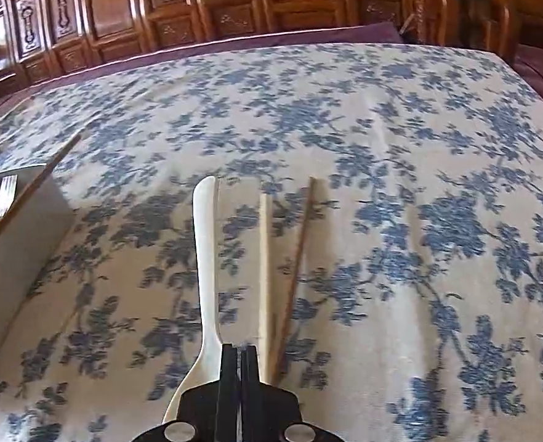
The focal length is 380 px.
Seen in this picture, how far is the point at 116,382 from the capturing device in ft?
0.609

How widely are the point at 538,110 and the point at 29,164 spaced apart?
2.163 ft

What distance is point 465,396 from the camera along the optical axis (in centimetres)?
15.6

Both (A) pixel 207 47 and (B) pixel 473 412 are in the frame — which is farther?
(A) pixel 207 47

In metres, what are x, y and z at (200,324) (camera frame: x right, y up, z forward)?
(-0.041, -0.060, 0.211)

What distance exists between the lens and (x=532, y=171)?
0.929 ft

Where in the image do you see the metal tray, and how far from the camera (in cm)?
(19,280), 23.9 cm

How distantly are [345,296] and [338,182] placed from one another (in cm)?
11.2

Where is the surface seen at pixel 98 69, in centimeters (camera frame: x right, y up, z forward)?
(-63.1, 58.6, 124.1)

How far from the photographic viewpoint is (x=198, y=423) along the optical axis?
0.078 meters

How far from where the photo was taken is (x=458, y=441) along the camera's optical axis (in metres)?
0.140

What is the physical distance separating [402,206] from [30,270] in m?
0.288

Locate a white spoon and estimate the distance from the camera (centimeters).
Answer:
(205,249), 17.1 centimeters

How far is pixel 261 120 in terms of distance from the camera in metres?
0.396

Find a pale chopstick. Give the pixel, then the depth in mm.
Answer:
(263, 268), 234 mm

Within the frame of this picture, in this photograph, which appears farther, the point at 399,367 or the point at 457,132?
the point at 457,132

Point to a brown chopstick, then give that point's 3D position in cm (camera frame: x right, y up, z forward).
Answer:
(299,256), at (1.8, -2.2, 24.2)

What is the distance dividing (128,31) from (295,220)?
1343 millimetres

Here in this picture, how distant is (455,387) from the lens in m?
0.161

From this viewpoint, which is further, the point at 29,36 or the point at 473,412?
the point at 29,36

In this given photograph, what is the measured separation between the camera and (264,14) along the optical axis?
1.148 meters
